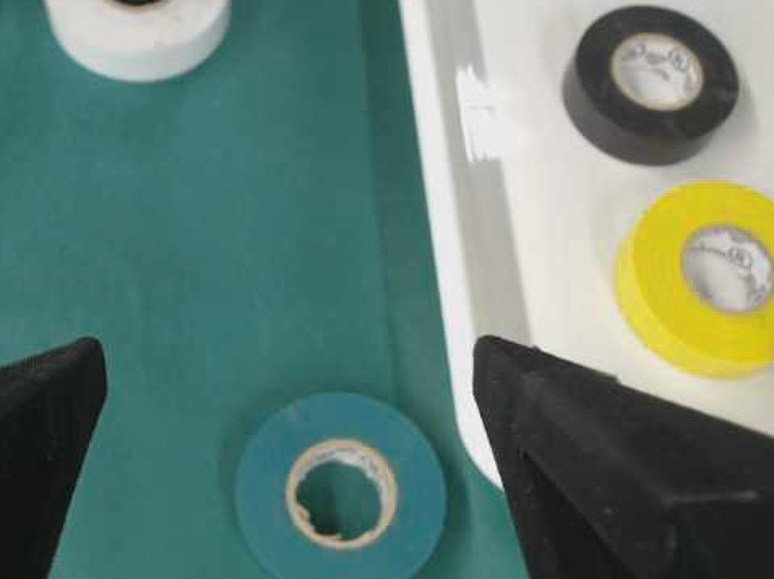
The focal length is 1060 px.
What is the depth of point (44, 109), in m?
0.42
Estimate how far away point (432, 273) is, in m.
0.40
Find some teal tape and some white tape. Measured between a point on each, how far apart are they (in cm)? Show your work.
Teal tape: pixel (326, 573), depth ≈ 34.0 cm
White tape: pixel (156, 41), depth ≈ 41.4 cm
Offset in the image plane ≈ 20.3 cm
Depth offset = 41.4 - 34.0 = 7.4 cm
Total distance = sqrt(offset in the image plane^2 + depth offset^2) = sqrt(20.3^2 + 7.4^2) = 21.6 cm
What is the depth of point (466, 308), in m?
0.35
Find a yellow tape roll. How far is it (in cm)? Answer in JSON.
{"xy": [708, 229], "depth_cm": 39.6}
